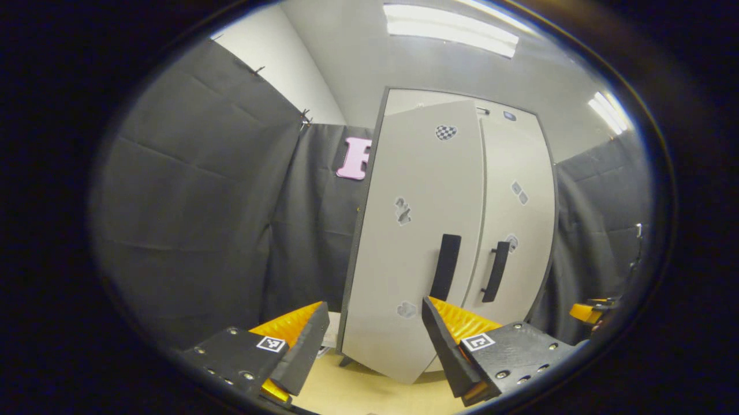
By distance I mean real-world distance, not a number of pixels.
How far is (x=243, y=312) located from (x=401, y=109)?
1318mm

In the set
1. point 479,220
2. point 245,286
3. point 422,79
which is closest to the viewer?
point 479,220

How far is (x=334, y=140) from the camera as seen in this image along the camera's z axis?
119.8 cm

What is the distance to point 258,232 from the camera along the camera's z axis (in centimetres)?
92.5

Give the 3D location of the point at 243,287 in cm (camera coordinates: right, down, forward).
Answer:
(-70.1, 48.9, 75.4)

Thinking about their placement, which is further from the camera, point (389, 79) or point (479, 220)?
point (389, 79)

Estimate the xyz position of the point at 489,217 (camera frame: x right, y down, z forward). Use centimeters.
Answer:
(27.1, 1.8, 35.7)

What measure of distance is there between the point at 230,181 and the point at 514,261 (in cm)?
116.8

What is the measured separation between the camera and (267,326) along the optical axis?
0.084 m

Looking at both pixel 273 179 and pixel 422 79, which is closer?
pixel 273 179

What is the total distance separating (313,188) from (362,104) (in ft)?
6.894

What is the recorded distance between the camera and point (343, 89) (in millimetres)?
2077

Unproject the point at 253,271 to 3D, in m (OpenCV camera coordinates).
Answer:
(-0.670, 0.401, 0.847)

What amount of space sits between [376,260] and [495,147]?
44.8 cm

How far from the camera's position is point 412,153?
1.354 feet

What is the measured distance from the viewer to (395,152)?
0.432 meters

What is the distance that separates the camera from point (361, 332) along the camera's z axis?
365 mm

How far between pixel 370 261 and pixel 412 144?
1.081 feet

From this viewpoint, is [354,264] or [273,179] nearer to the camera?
[354,264]

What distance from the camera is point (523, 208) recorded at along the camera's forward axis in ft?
1.123

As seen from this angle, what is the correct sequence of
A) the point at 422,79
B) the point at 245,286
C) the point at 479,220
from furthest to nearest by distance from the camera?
the point at 422,79, the point at 245,286, the point at 479,220

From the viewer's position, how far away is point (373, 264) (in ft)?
1.294

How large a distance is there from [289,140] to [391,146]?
1038mm
